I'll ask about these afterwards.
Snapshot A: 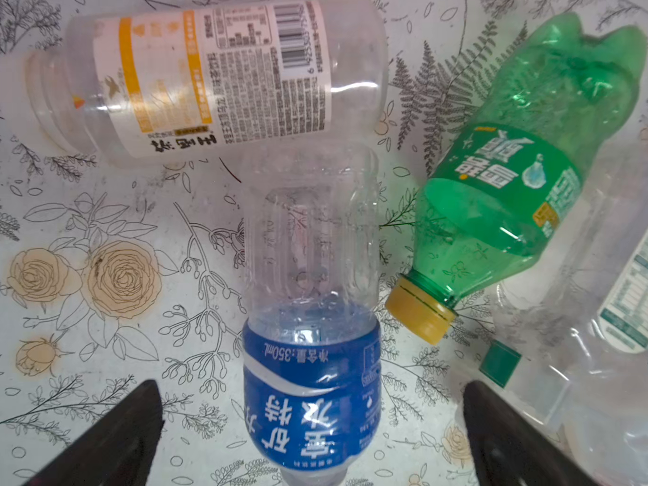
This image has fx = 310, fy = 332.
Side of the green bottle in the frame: right.
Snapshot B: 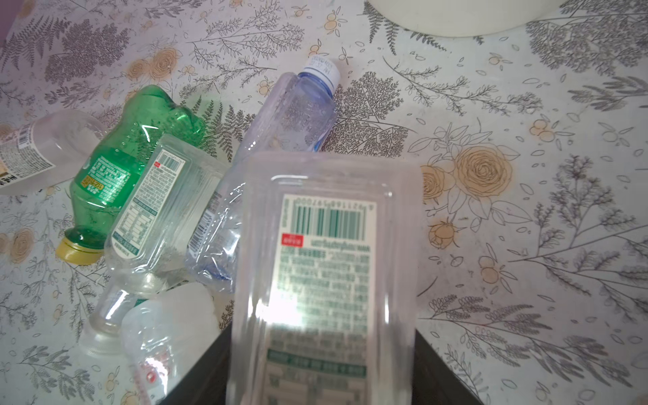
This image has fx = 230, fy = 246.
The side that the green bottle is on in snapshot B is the left.
